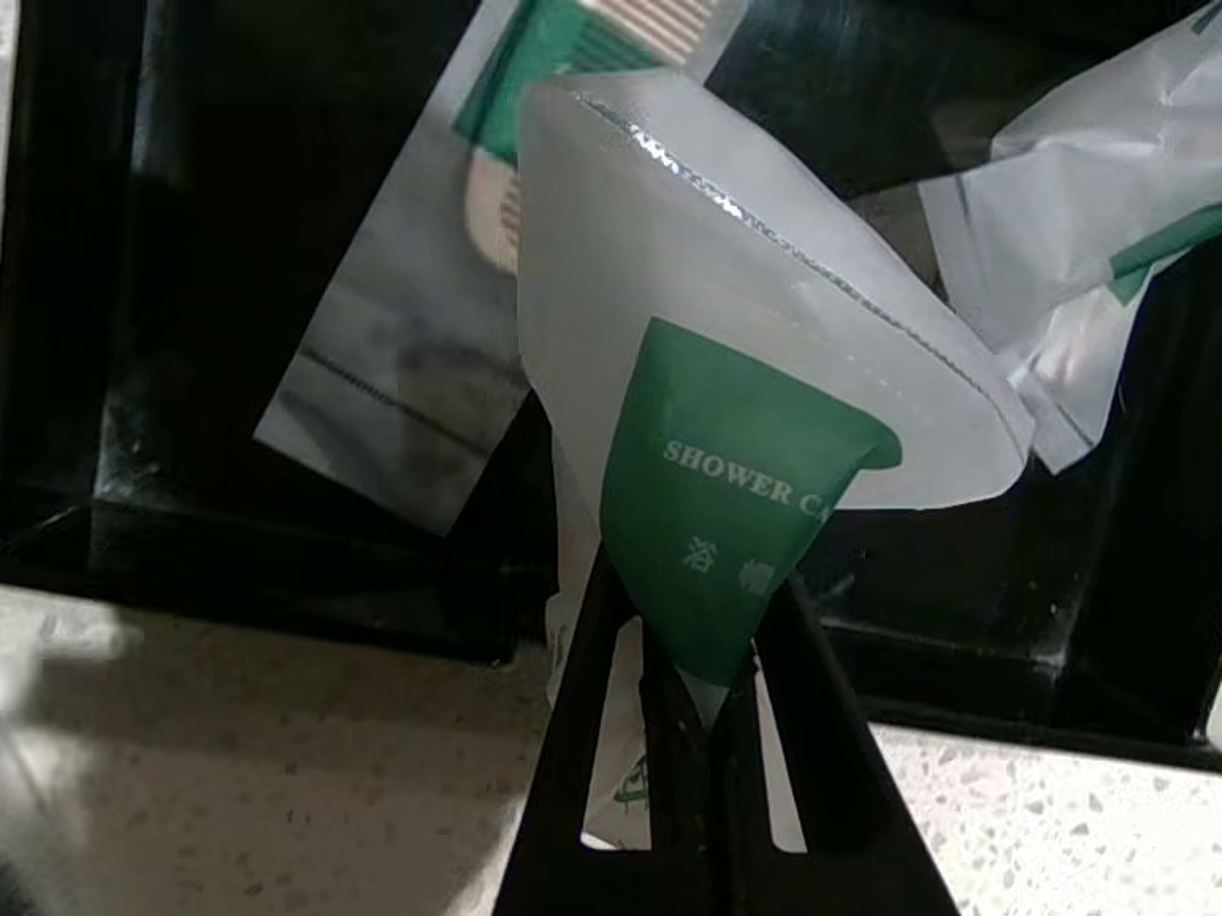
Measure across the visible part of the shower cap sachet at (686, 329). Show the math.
Actual span ≈ 5.0 cm
Edges: (523, 121), (830, 513)
Span in pixels = √((830 - 523)² + (513 - 121)²) = 498 px
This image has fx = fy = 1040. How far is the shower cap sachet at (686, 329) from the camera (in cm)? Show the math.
Depth = focal length × actual span / span in pixels = 1040 × 5.0 / 498 = 10.4 cm
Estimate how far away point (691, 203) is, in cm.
9.5
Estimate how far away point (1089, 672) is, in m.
0.210
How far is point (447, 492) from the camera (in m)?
0.192
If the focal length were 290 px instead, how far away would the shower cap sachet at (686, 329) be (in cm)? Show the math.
Depth = focal length × actual span / span in pixels = 290 × 5.0 / 498 = 2.9 cm
